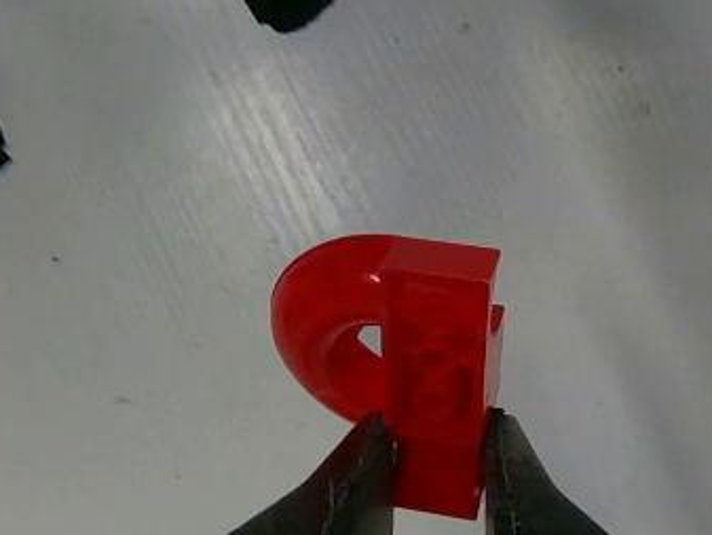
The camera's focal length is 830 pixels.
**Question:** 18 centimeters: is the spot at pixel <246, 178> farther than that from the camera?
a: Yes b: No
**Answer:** a

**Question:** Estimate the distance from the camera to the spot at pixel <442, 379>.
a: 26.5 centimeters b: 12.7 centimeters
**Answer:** b

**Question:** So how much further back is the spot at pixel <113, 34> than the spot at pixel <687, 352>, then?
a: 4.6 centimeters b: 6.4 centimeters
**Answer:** a

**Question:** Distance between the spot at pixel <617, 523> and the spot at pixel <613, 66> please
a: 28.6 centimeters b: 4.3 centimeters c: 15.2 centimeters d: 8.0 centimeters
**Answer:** c

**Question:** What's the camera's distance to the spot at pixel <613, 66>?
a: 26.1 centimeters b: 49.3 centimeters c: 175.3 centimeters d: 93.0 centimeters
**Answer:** a

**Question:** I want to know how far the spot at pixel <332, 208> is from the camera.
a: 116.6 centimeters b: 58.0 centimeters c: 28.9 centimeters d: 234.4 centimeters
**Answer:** c

